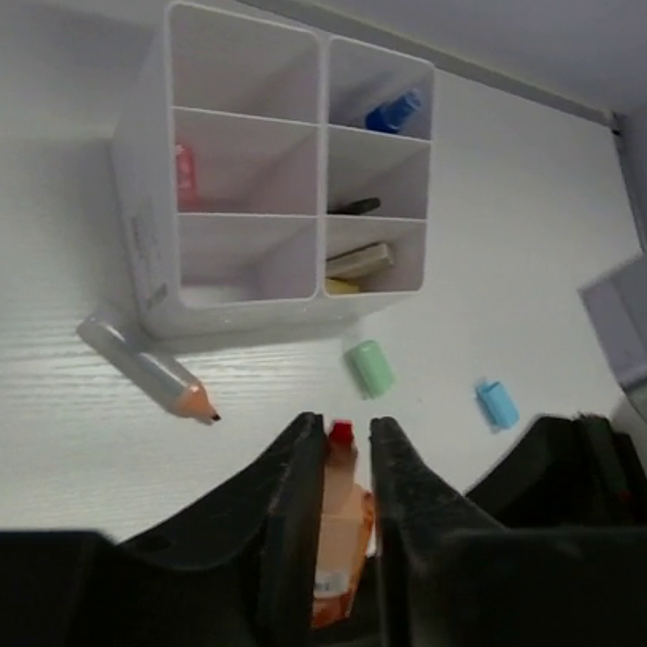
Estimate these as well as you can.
What about the organiser at [266, 102], within 20 centimeters of the jaw tips?

no

How far must the end effector move forward until its tips are level with the marker at [107, 333]? Give it in cm.

17.2 centimeters

Would you need to slide right to line up with the marker at [107, 333]?

no

